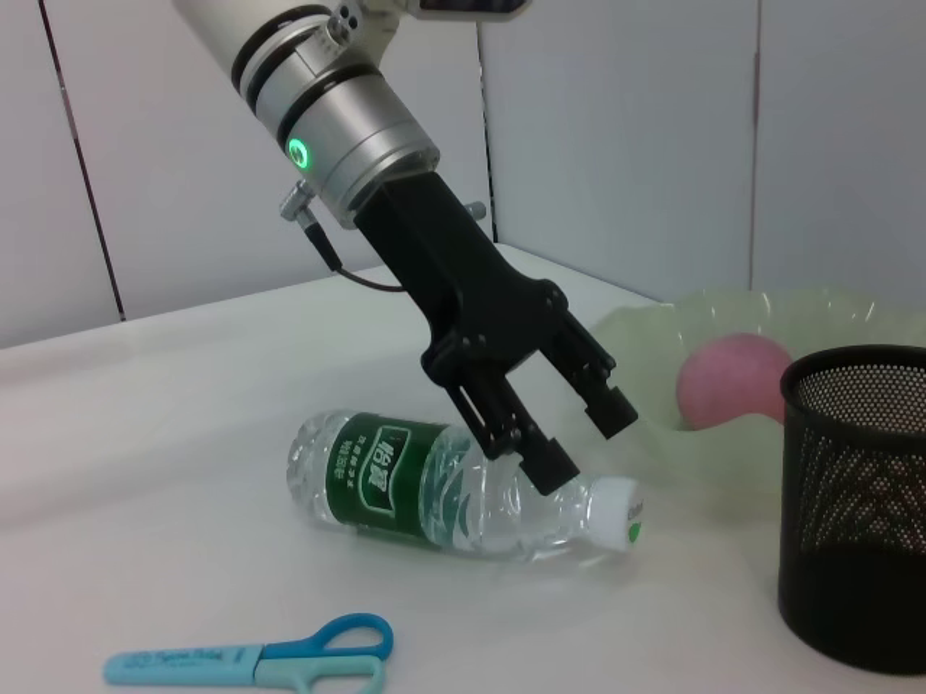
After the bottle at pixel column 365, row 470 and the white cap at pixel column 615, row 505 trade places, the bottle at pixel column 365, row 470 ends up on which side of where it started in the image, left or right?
right

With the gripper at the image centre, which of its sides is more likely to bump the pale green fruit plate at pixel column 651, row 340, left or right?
right

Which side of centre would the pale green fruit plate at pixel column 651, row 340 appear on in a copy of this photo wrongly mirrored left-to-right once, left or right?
left

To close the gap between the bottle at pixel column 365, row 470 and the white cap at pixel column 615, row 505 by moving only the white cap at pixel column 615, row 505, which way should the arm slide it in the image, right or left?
left

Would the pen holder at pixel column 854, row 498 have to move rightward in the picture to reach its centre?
no

